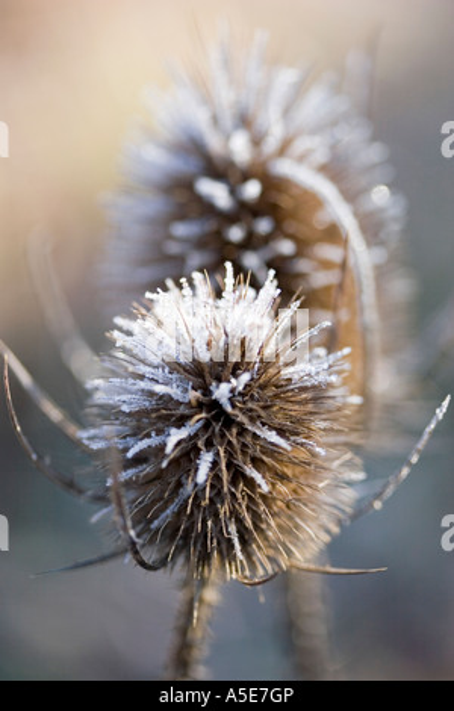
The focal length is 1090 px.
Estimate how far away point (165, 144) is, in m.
0.227
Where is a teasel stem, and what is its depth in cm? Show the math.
Location: (192, 628)
Opposite edges: (180, 679), (203, 578)
Apparent size = sqrt((203 - 180)**2 + (679 - 578)**2) = 104 px
Real size ~ 1.8 cm
Depth = focal length * real size / apparent size = 1090 * 1.8 / 104 = 18.9 cm
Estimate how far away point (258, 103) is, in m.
0.222
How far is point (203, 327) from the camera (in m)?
0.166
